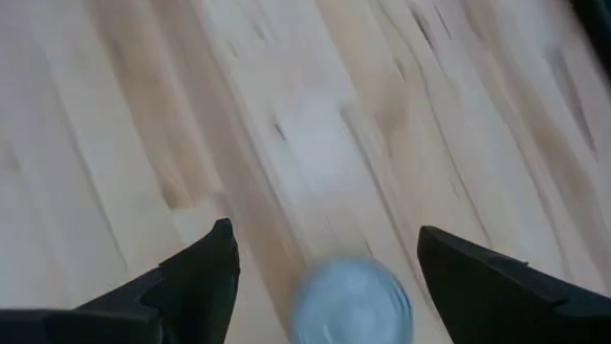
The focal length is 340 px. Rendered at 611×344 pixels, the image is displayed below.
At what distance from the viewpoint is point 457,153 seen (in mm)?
285

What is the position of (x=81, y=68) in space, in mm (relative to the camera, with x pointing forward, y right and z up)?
(264, -176, 81)

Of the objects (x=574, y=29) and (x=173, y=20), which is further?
(x=574, y=29)

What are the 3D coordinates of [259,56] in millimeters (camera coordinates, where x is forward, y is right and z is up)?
(281, -38, 95)

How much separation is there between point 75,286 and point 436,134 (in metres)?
0.30

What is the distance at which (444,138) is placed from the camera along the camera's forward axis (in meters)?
0.29

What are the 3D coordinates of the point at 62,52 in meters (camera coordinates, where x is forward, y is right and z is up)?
(0.264, -0.191, 0.093)

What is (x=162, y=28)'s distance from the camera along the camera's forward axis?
276 mm

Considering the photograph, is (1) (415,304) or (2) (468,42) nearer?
(1) (415,304)

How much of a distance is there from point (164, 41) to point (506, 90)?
0.29m

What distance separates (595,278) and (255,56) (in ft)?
1.11

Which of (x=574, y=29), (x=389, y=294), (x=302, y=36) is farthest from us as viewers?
(x=574, y=29)

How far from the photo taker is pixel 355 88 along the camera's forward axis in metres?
0.28

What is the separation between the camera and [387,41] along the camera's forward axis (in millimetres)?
295

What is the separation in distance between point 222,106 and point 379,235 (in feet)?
0.53

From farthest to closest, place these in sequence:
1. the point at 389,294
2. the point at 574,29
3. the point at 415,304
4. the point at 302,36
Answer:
the point at 574,29, the point at 302,36, the point at 415,304, the point at 389,294

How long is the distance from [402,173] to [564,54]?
0.19 metres

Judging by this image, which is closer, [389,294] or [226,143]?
[389,294]

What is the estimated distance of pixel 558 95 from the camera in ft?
1.00

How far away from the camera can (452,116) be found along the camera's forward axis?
29.0 centimetres

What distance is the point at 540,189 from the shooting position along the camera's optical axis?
0.943 feet

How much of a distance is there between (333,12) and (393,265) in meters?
0.22

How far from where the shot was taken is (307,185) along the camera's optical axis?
0.878 feet
